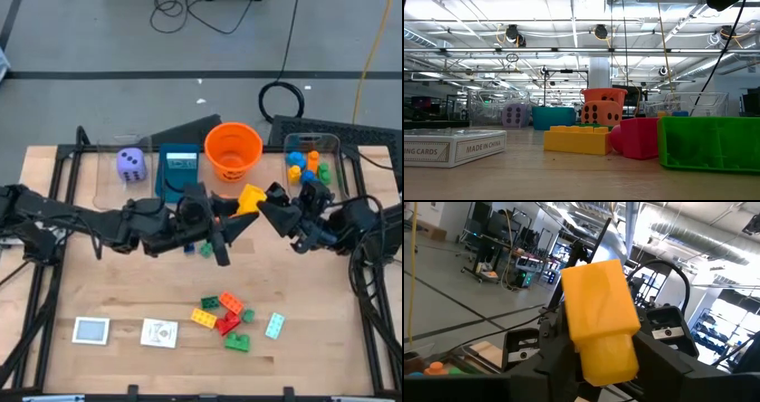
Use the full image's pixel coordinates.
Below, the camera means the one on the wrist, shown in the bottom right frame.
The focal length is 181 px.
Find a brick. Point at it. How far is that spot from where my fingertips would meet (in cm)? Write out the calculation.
Where the fingertips would meet: at (599, 335), depth ≈ 11.0 cm
Brick: at (602, 322), depth ≈ 8.6 cm
Ahead = object depth − fingertip depth = 8.6 − 11.0 = -2.4 cm
Right of the fingertips ≈ -0.1 cm
Down from the fingertips ≈ -1.0 cm
Straight-line distance = √(ahead² + right² + down²) = √((-2.4)² + (-0.1)² + (-1.0)²) = 2.6 cm
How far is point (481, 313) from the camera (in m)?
2.758
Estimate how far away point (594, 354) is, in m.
0.085
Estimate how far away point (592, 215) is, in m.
5.144
